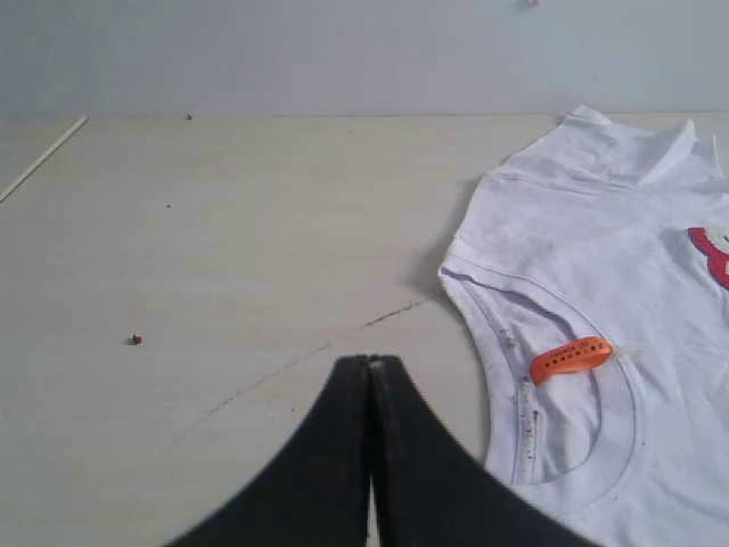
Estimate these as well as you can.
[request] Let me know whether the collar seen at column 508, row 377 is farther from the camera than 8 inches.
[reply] yes
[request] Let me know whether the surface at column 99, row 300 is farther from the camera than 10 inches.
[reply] yes
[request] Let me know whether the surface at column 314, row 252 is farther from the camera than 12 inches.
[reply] yes
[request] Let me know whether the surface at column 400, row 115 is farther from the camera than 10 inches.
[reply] yes
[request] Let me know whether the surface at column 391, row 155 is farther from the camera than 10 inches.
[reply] yes
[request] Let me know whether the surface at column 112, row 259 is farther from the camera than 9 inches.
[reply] yes
